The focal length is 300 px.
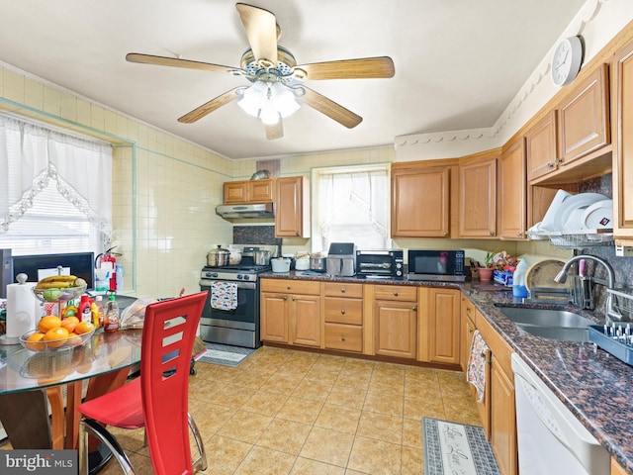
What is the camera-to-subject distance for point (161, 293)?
3.10 meters

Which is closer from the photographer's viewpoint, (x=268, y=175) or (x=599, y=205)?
(x=599, y=205)

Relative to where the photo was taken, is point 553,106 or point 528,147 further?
point 528,147

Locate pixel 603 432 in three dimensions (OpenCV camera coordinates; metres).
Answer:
(0.69, 0.47, 0.72)

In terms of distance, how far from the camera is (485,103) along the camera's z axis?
2457 mm

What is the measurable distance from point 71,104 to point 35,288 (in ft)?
5.58

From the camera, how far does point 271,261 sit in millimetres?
3721

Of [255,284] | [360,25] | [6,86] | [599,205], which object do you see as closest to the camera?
[599,205]

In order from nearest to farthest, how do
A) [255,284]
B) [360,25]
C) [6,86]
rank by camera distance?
[360,25]
[6,86]
[255,284]

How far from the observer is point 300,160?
155 inches

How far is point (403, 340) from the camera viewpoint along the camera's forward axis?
2.96 m

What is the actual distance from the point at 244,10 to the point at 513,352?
5.84ft

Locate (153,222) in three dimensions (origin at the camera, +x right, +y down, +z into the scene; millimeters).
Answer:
(-1650, -155, 3006)

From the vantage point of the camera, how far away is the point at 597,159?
1341 mm

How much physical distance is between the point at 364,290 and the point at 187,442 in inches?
81.4

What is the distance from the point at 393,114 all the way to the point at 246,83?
1.31 m

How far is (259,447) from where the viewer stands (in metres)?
1.83

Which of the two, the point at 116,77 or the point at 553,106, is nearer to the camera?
the point at 553,106

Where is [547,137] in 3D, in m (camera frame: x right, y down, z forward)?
(1.35, -0.59, 1.73)

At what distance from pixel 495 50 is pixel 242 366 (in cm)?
323

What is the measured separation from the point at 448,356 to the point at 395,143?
2280 millimetres

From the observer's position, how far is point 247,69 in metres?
1.59

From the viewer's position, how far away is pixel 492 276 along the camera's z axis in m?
2.93
